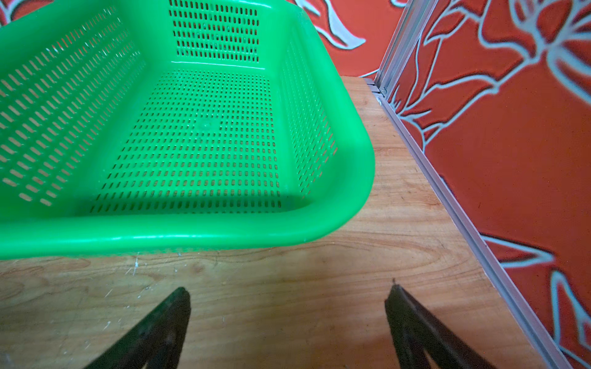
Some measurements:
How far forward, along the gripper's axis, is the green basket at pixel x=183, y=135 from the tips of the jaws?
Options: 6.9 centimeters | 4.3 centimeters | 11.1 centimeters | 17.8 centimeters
17.8 centimeters
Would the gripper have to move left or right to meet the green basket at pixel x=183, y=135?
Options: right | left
left
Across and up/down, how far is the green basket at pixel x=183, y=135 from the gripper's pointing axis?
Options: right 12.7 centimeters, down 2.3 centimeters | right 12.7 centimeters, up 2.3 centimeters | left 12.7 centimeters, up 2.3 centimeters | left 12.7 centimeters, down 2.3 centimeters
left 12.7 centimeters, up 2.3 centimeters
